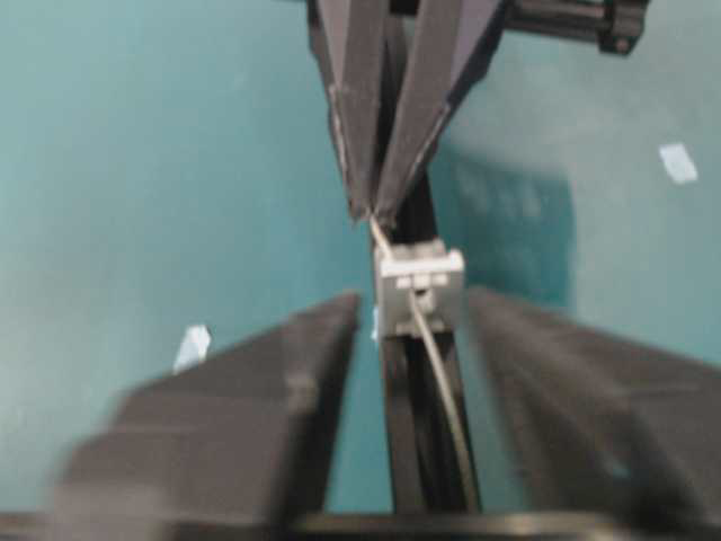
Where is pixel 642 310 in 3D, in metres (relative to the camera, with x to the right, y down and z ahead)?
(0.090, 0.009, 0.230)

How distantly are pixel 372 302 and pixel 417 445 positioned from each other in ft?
0.241

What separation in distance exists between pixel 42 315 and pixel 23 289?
1.4 centimetres

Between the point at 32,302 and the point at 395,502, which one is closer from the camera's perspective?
the point at 395,502

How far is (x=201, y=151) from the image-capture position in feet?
0.930

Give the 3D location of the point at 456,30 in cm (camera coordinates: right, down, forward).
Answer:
(2.3, -5.8, 16.8)

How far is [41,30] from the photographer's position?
13.39 inches

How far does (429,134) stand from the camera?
16.9 centimetres

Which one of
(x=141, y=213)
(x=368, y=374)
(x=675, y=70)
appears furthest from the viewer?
(x=675, y=70)

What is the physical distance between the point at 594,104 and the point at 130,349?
19.9cm

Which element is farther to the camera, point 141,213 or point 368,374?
point 141,213

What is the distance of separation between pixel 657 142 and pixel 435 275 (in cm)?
15.3

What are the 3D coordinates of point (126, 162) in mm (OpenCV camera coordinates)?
(-88, -46, 282)

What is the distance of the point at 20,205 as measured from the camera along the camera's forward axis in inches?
10.66

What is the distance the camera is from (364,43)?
17.0cm

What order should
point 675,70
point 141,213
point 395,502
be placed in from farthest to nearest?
point 675,70 > point 141,213 > point 395,502

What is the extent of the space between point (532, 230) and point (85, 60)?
210 millimetres

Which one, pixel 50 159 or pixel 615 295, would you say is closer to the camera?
pixel 615 295

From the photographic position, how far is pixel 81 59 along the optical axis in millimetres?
325

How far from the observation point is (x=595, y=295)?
234 millimetres

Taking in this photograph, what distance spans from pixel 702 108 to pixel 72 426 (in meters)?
0.255

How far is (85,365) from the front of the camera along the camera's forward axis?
0.745 ft

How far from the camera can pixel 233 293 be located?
0.241 metres
